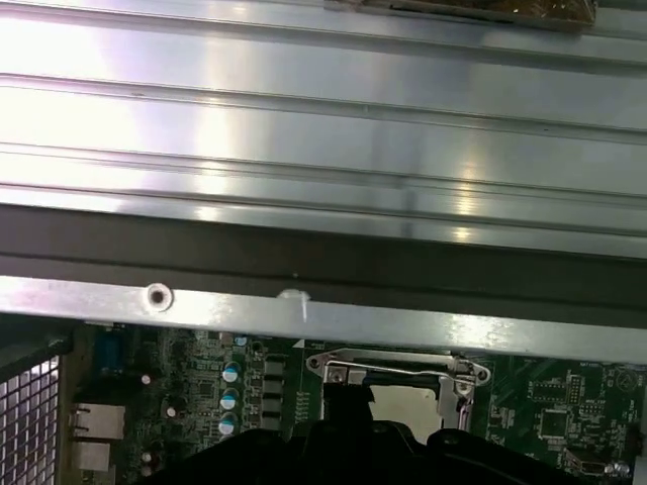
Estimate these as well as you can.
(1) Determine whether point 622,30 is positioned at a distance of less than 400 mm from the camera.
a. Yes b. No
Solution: a.
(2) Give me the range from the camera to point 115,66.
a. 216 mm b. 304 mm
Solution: a.
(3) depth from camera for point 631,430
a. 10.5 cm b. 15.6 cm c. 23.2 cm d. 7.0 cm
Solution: c.
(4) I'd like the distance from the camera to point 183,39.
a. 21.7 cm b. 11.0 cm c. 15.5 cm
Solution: a.
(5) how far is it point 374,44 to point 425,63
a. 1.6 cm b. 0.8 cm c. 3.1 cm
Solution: c.
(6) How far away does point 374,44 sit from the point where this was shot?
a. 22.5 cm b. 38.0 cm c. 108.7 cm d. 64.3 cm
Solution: a.
